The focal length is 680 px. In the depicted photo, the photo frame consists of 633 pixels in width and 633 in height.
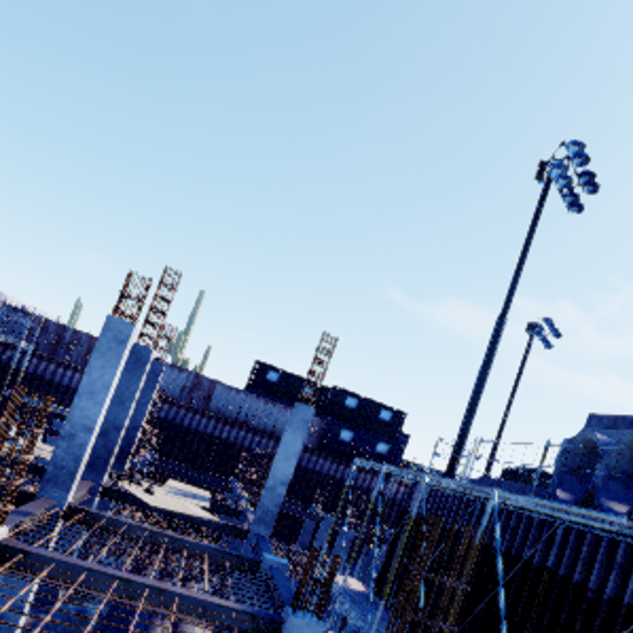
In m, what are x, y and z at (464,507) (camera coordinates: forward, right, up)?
(16.53, 3.82, -4.96)

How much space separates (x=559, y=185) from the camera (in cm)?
2225

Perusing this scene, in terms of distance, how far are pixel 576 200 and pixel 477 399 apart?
302 inches

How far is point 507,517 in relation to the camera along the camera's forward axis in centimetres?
1408

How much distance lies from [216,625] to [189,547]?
5.12 meters

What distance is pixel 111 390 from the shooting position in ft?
50.9

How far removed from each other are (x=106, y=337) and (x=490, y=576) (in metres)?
9.86

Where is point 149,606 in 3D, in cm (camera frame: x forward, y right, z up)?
(1030, -257, -455)

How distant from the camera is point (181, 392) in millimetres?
46972

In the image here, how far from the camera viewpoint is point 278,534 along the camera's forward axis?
43.9m

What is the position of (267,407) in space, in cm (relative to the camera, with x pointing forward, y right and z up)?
(4764, -322, -671)

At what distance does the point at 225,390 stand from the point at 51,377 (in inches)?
416

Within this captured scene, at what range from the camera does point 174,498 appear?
21829 millimetres

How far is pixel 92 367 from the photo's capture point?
15391mm

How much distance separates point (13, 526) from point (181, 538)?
3.88m

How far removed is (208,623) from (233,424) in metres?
34.7

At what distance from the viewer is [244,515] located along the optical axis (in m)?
24.9

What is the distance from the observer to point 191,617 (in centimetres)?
1038
